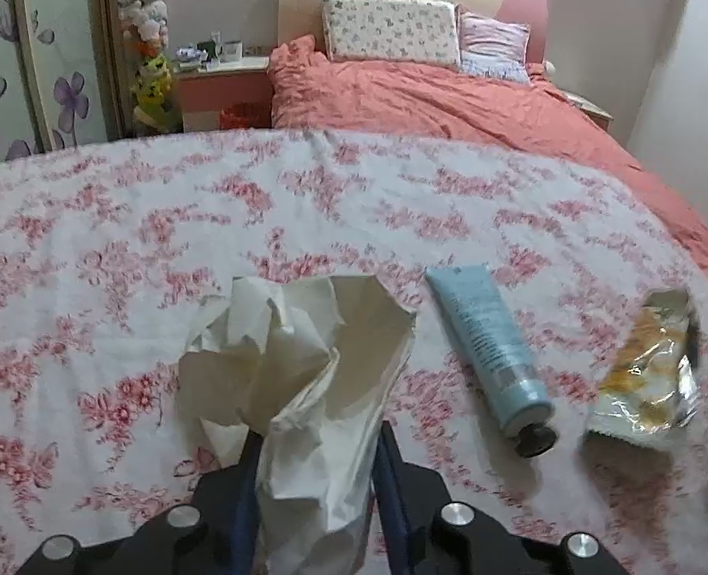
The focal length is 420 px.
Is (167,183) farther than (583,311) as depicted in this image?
Yes

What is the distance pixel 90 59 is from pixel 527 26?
226.5 centimetres

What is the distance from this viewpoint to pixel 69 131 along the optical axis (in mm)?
1376

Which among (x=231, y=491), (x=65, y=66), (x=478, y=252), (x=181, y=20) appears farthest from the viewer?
(x=181, y=20)

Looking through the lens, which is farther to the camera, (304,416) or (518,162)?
(518,162)

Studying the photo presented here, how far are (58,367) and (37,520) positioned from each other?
7.5 centimetres

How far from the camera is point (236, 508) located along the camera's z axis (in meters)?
0.07

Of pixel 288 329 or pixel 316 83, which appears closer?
pixel 288 329

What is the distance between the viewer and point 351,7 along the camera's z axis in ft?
5.50

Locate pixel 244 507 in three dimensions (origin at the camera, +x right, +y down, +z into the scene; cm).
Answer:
(-2.2, 4.5, 7.6)

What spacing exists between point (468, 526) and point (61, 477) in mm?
148

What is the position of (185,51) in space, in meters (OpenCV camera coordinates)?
(-0.756, -1.137, 1.644)

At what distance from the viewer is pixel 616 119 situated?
98.58 inches

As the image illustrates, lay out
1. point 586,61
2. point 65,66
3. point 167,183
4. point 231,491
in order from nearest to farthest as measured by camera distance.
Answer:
1. point 231,491
2. point 167,183
3. point 65,66
4. point 586,61

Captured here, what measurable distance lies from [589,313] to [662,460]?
101 millimetres

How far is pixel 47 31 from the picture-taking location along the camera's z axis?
3.429 ft

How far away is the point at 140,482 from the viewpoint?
5.03 inches

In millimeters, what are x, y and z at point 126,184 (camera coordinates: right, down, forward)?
(-171, -83, 283)

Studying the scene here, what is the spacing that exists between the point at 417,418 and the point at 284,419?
3.51 inches

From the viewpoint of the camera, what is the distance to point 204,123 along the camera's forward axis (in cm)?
179.9

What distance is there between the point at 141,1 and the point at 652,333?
2173 millimetres

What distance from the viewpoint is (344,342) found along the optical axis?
0.350 feet

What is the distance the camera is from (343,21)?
1683mm
